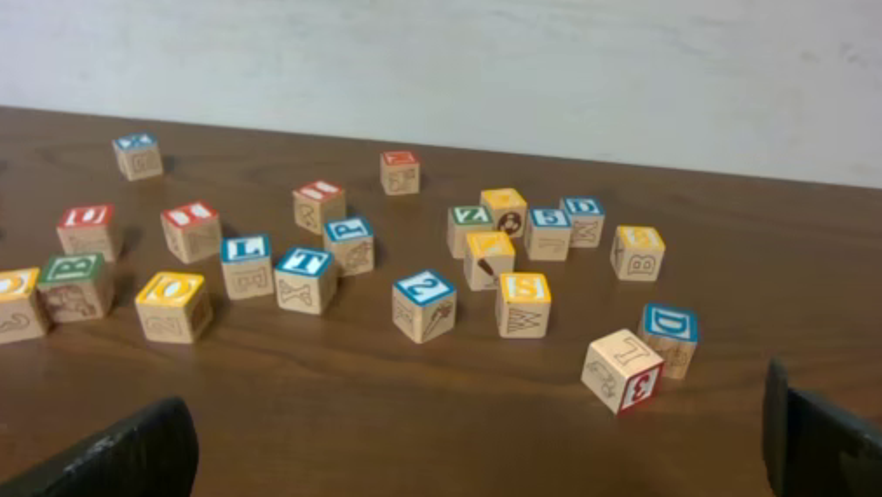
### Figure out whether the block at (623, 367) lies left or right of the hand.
right

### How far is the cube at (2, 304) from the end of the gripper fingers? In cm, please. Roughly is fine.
34

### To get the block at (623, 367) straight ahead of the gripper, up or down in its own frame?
down

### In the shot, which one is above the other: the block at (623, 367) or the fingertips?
the block at (623, 367)

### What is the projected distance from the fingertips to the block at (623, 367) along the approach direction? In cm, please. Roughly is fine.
17

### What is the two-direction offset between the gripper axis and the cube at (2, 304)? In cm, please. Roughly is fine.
26 left; 9 down

